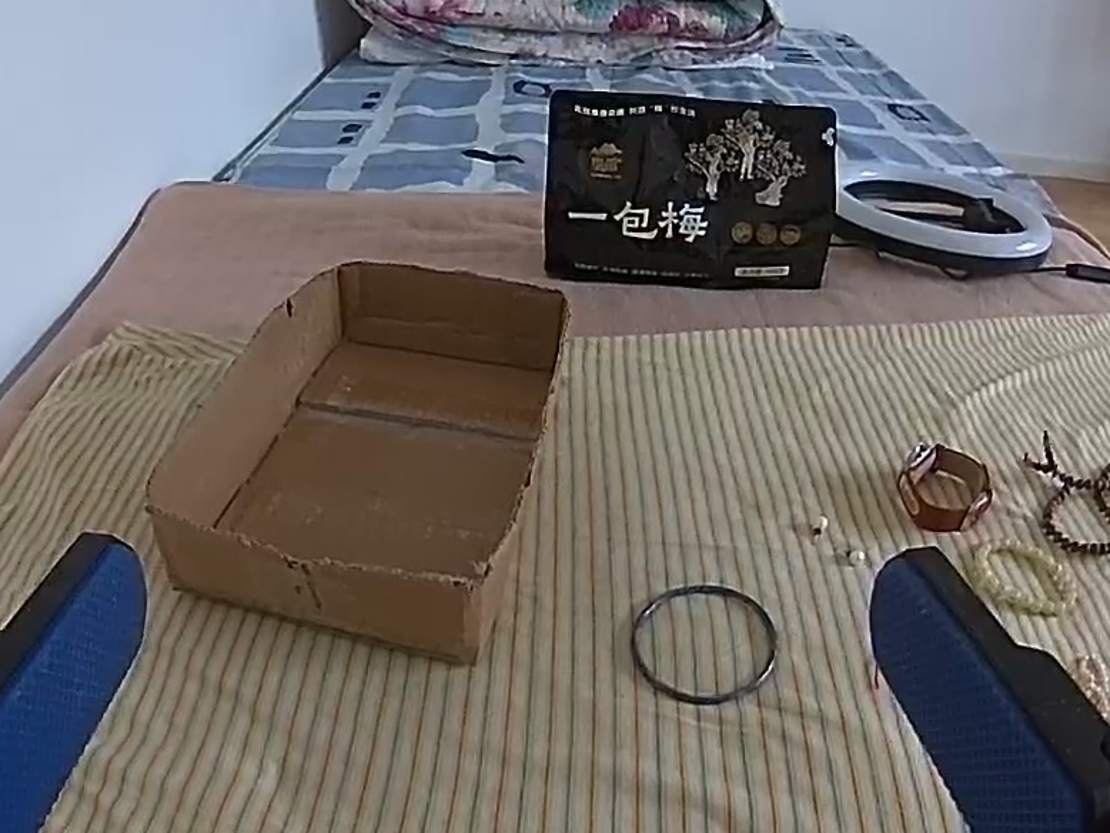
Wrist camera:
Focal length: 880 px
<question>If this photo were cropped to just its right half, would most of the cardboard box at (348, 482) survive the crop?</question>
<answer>No.</answer>
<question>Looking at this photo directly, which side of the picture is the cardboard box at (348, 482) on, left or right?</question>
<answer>Left.</answer>
